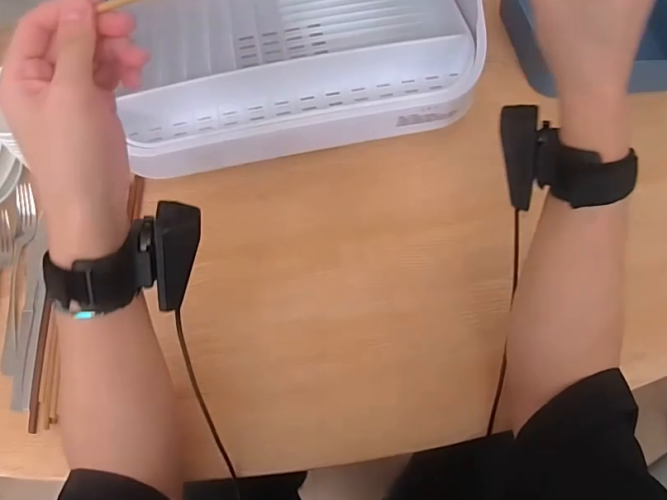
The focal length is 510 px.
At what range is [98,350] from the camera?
0.954 ft

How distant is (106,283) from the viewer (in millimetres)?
265

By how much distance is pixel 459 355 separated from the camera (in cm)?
41.0

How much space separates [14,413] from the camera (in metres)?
0.386

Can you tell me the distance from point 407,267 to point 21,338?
1.196ft

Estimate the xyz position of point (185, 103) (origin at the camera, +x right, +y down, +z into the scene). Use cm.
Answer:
(-13.8, -13.7, 45.0)

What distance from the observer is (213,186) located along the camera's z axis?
473mm

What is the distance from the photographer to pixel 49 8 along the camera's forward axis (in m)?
0.217

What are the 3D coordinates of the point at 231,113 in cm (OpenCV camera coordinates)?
(-9.3, -12.5, 45.2)

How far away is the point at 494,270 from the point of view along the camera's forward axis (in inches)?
17.11

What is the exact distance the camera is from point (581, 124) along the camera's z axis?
26.8 centimetres

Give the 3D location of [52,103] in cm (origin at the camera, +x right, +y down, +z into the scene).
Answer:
(-13.6, -7.0, 21.5)

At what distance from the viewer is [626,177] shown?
0.285 metres
